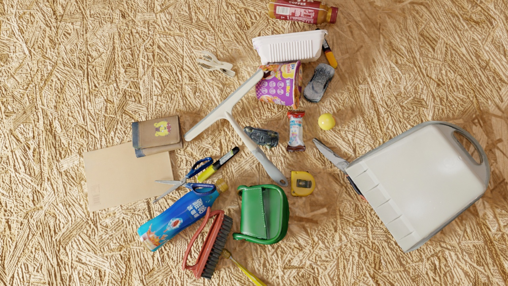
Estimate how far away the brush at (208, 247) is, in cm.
77.9
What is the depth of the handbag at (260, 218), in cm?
79.8
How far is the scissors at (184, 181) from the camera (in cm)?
82.0
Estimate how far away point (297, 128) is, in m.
0.849
